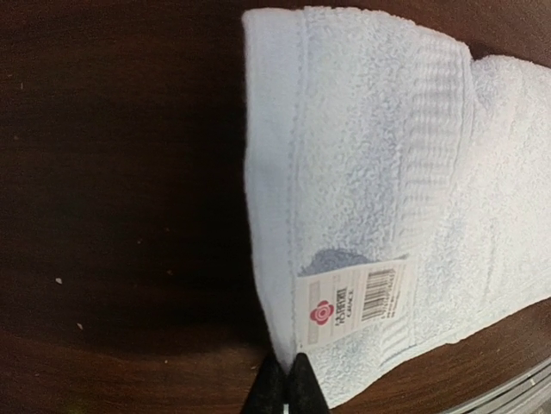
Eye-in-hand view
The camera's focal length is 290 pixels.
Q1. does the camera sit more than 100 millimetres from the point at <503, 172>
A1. Yes.

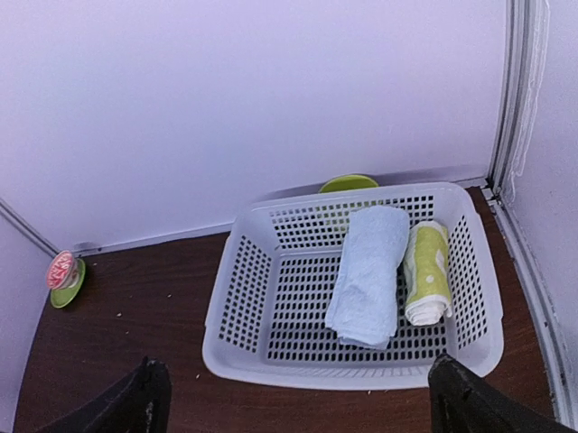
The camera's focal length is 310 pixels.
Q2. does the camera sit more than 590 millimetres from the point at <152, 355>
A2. No.

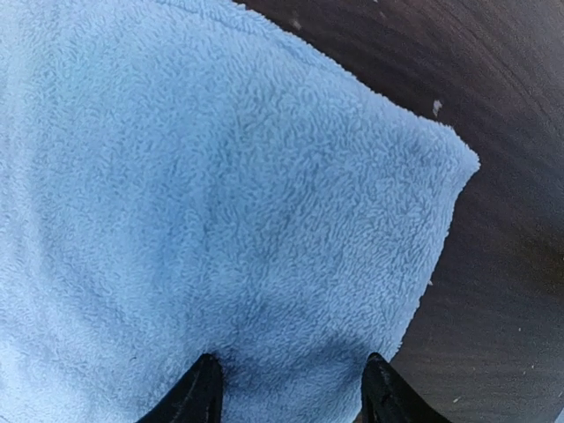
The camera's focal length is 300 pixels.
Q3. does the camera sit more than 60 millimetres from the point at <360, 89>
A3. Yes.

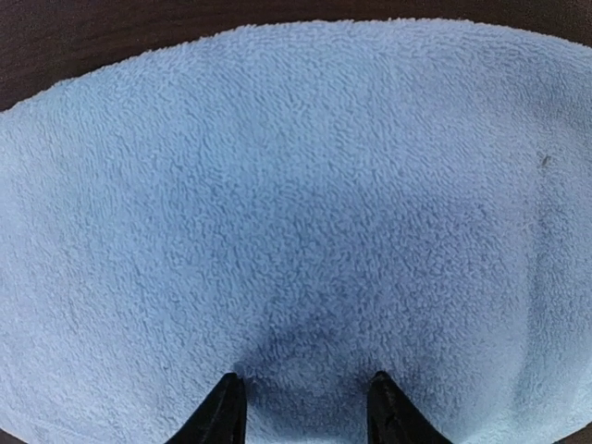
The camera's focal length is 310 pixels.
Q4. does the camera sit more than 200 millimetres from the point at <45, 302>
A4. No.

